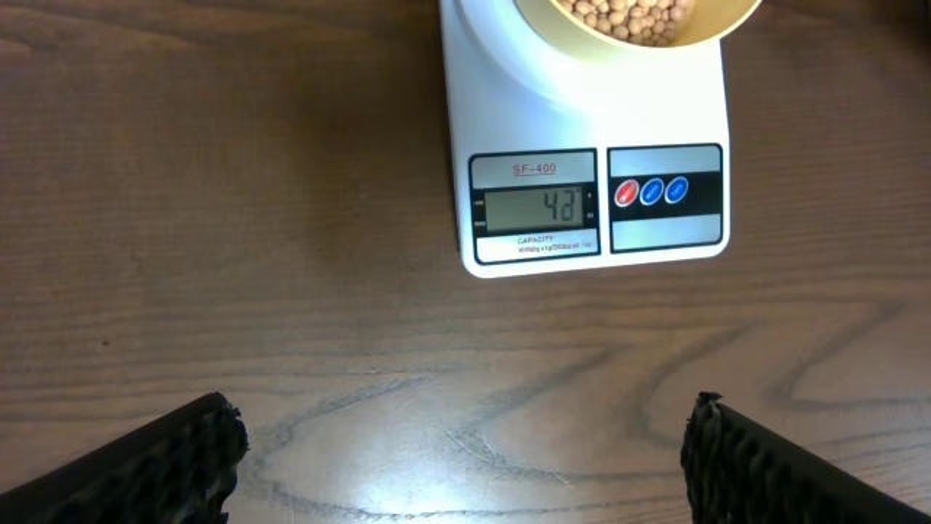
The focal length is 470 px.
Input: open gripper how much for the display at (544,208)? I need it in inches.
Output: About 0.8 in.
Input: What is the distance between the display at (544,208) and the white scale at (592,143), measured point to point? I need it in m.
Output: They're about 0.042 m apart.
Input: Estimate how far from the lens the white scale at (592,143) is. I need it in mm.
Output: 243 mm, roughly.
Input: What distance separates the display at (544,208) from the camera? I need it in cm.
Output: 24.2 cm or so.
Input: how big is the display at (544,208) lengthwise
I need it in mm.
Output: Around 51 mm long.
